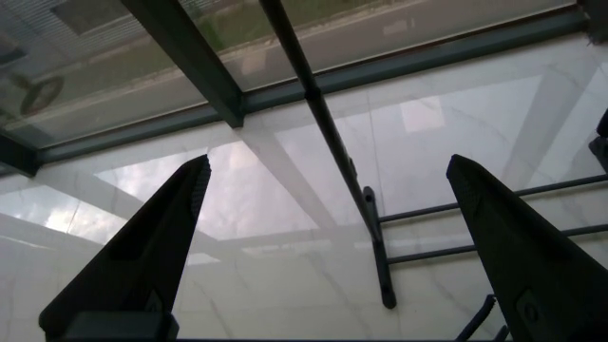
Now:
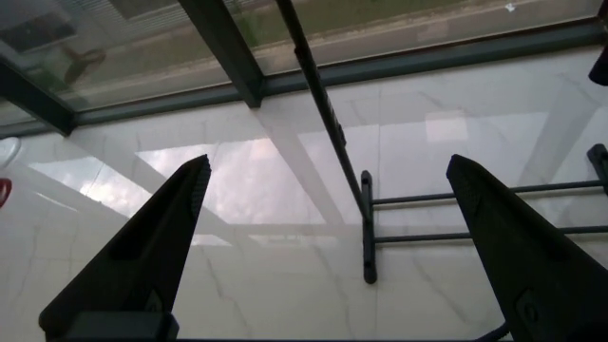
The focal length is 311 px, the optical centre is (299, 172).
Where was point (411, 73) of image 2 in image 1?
[399, 76]
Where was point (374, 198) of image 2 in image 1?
[380, 215]
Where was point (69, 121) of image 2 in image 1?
[32, 159]
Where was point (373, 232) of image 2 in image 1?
[385, 252]
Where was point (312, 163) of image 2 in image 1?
[308, 183]
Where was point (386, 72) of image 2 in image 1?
[373, 78]
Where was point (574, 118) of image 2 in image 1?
[570, 110]
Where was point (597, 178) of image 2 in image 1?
[603, 172]
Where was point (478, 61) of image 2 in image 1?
[466, 58]
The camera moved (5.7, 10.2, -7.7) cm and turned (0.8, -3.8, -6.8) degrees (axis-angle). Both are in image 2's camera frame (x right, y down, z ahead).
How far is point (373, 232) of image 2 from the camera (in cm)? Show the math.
Match in image 1: (385, 252)
Lens distortion: small
With the camera's turn undone = (385, 252) rotated by (-0.8, 3.8, 6.8) degrees = (397, 269)
Shift in y = 269 - 232 = 37 px
Pixels from centre = 269 - 172 = 97 px
Depth = (focal length * move down - pixels from centre * move ahead) / shift = (311 * 10.2 - 97 * (-7.7)) / 37 = (3172.2 - (-746.9)) / 37 = 3919.1 / 37 = 105.9 cm
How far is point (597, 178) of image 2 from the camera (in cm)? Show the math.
Match in image 1: (603, 172)
Lens distortion: small
With the camera's turn undone = (603, 172) rotated by (-0.8, 3.8, 6.8) degrees = (644, 216)
Shift in x = 644 - 597 = 47 px
Pixels from centre = 644 - 299 = 345 px
Depth = (focal length * move right - pixels from centre * move ahead) / shift = (311 * 5.7 - 345 * (-7.7)) / 47 = (1772.7 - (-2656.5)) / 47 = 4429.2 / 47 = 94.2 cm
